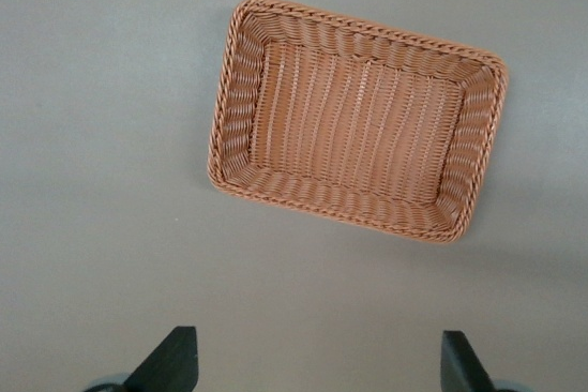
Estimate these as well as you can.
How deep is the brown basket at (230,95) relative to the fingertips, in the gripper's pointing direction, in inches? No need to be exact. 15 inches.
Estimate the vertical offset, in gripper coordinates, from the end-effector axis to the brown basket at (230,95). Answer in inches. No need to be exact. Up by 6 inches.
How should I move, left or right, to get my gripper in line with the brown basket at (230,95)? Left.
